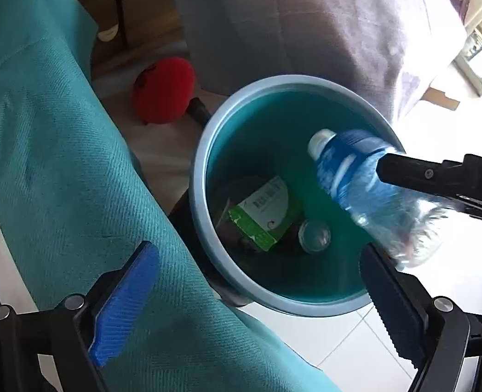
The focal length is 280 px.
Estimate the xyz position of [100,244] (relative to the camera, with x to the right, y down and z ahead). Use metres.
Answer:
(-0.081, 0.029, 0.147)

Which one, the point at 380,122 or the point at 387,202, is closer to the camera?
the point at 387,202

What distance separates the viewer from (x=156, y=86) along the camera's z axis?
0.576 m

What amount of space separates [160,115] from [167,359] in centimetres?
58.8

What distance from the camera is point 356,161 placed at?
0.192m

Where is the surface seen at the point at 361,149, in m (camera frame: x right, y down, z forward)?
(0.089, -0.033, 0.195)

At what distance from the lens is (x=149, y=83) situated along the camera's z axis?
1.876 feet

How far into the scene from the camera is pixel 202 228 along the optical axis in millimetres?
213

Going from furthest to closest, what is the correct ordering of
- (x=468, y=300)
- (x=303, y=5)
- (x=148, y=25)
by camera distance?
(x=468, y=300) → (x=148, y=25) → (x=303, y=5)

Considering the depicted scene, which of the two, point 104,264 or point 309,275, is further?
point 309,275

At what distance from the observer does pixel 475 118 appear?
1.043 m

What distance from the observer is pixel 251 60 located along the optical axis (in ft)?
1.163

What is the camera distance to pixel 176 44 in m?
0.621

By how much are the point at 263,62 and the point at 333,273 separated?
0.287 meters

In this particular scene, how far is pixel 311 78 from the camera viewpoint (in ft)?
0.889

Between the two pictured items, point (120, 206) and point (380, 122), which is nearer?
point (120, 206)

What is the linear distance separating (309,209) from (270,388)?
0.361 m

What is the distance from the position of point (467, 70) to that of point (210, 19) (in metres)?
1.605

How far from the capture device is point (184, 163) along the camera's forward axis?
666mm

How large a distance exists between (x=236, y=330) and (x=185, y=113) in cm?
62.8

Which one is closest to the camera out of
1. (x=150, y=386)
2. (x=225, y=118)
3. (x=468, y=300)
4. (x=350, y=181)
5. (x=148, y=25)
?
(x=150, y=386)

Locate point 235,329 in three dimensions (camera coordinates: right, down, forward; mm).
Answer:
(-4, 80, 154)

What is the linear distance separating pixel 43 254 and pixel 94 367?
0.118m
